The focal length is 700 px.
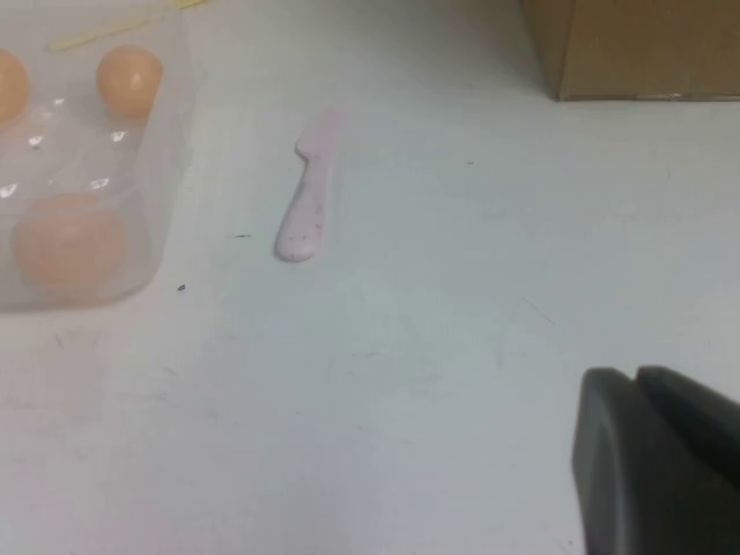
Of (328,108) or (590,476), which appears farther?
(328,108)

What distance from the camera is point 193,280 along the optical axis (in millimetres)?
343

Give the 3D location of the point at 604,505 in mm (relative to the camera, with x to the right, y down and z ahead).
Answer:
(35, 32, 103)

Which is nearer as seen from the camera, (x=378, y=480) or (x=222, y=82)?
(x=378, y=480)

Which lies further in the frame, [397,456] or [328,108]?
[328,108]

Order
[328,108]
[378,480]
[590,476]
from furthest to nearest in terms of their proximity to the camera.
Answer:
[328,108] → [378,480] → [590,476]

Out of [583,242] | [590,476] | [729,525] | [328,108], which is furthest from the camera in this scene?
[328,108]

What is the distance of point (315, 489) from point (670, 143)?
0.30 metres

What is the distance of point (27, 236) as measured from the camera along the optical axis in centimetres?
30.0

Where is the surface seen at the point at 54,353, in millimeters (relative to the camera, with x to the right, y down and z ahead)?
(-135, 30, 310)

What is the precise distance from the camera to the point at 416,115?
1.494 feet

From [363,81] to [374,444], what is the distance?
30.7cm

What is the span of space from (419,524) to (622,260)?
0.17 metres

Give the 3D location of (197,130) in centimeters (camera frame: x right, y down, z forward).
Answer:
(-10.6, -10.1, 45.4)

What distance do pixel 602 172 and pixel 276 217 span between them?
0.18 meters

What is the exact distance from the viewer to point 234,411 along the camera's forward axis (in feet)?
0.92

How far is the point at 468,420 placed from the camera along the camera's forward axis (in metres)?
0.27

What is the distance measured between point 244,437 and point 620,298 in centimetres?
17.7

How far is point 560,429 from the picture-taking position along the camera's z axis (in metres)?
0.27

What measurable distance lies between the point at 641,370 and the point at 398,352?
0.324 ft

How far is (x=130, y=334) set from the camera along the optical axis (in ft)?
1.04

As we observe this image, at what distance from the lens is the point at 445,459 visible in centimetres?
25.8

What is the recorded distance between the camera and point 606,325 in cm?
30.6
